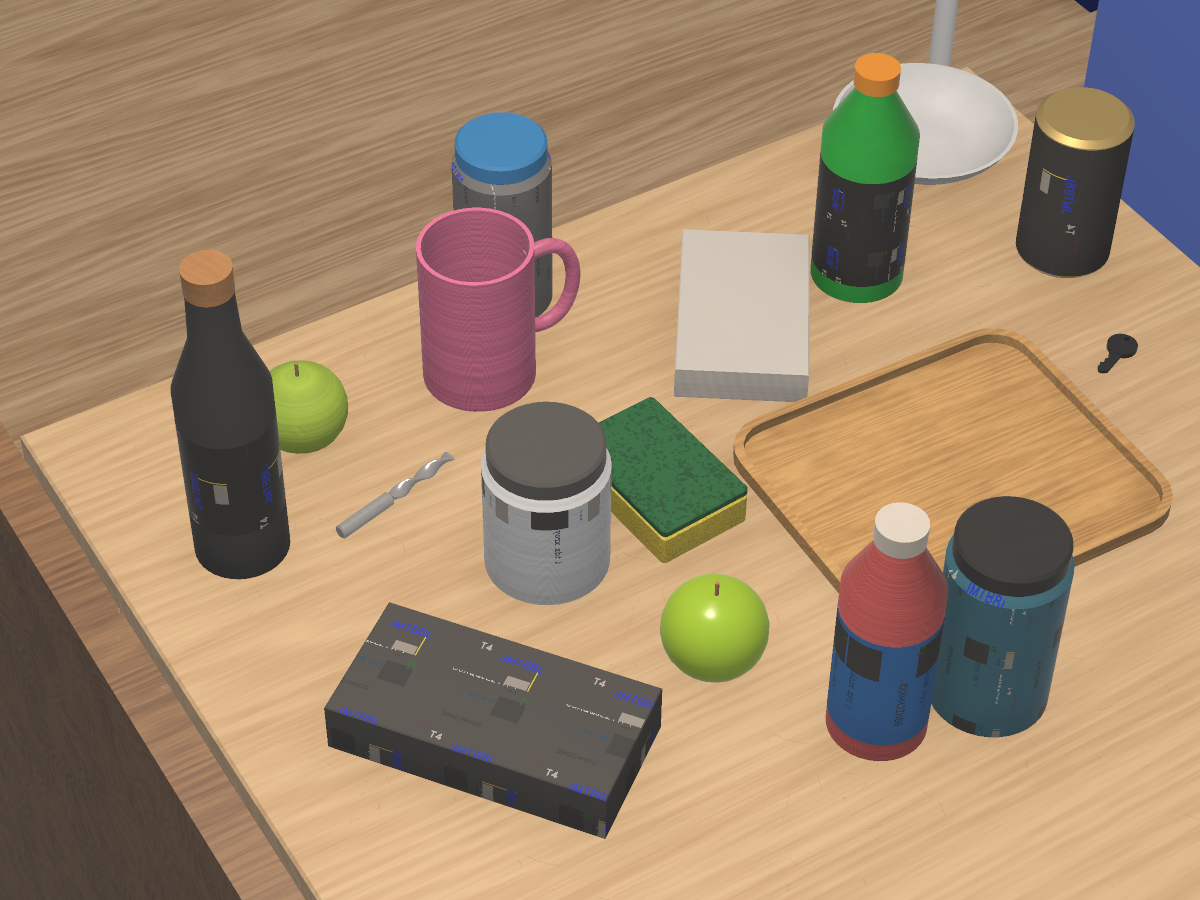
At what distance from the camera does the bottle located at (887, 639) appear?
The depth is 1.45 meters.
Straight-line distance, the key located at (1118, 351) to the spot at (1031, 386)?
About 0.07 meters, straight-line.
How far is the key located at (1118, 351) from where the picture was taken?
Approximately 1.77 meters.
The jar located at (546, 503) closer than 1.2 meters to the lens? (Y/N)
N
The spot at (479, 763): more than 2.5 meters from the lens or not? (Y/N)
N
Say the depth of the spot at (490, 228).
Close to 1.71 meters.
